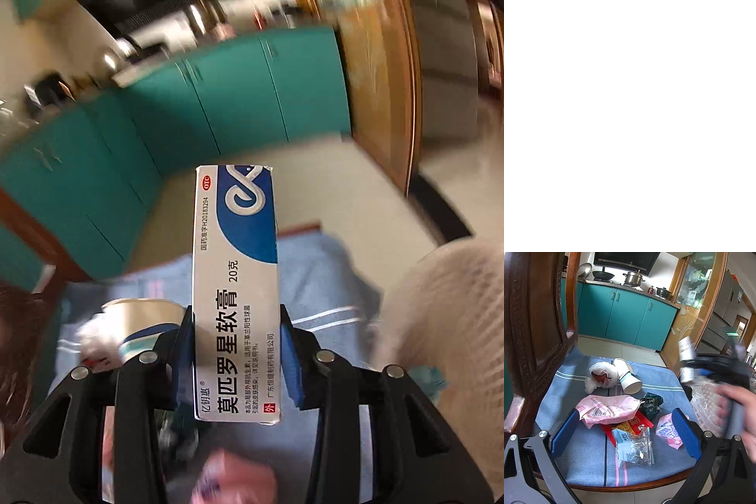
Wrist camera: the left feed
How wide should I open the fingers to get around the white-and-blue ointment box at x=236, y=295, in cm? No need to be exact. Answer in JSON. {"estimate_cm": 4}
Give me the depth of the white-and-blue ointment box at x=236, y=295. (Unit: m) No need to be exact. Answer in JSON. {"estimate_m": 0.11}
